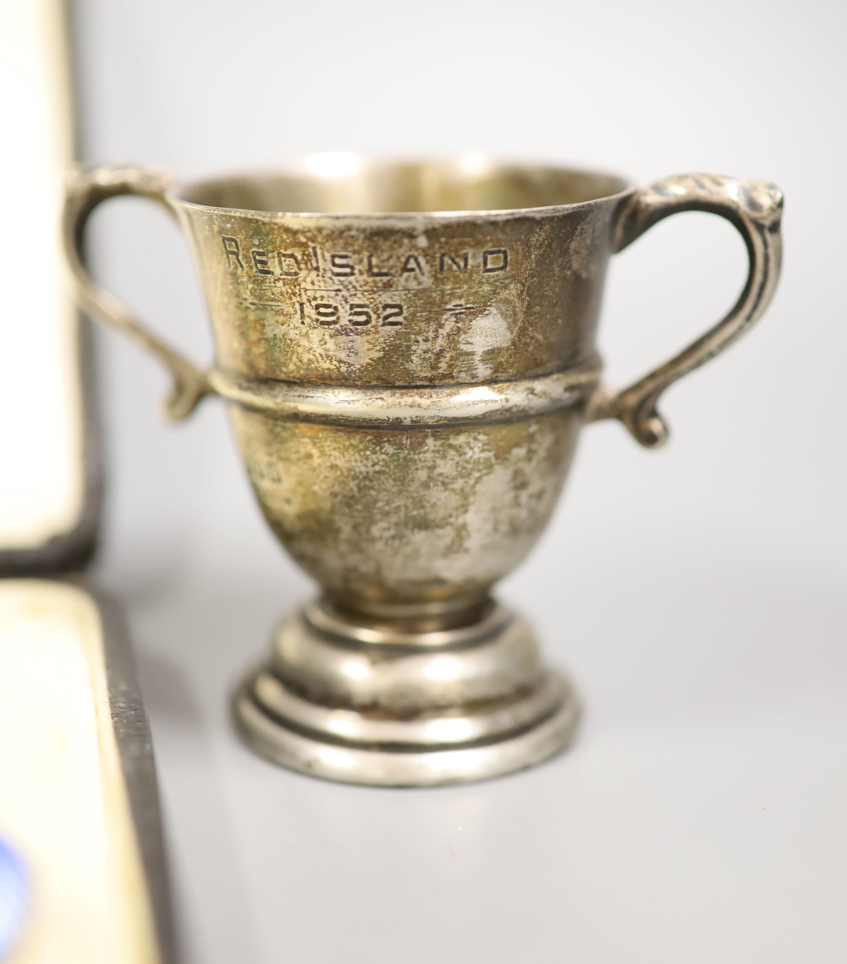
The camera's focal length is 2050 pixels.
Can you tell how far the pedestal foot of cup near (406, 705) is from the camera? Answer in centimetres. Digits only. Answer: 21.6
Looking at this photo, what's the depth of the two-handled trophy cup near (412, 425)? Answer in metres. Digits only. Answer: 0.202
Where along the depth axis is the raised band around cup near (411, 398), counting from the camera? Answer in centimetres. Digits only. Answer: 20.1
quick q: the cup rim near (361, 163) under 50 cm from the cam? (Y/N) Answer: Y
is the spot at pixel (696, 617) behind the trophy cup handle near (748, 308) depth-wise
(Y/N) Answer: Y
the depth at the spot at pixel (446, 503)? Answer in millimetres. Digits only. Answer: 207
